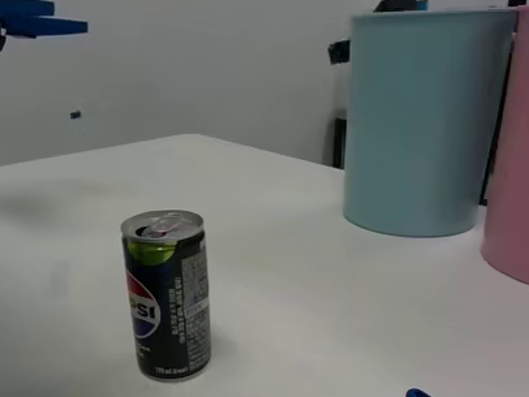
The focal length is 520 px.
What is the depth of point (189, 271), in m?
0.312
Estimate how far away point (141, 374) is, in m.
0.349
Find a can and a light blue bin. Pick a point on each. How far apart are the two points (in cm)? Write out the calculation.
Can: at (164, 263), depth ~ 30.3 cm
Light blue bin: at (421, 121), depth ~ 49.8 cm
Difference across the image ~ 27.2 cm
Depth difference = 49.8 - 30.3 = 19.5 cm
Distance = sqrt(difference across the image**2 + depth difference**2) = sqrt(27.2**2 + 19.5**2) = 33.5 cm
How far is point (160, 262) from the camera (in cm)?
30.2
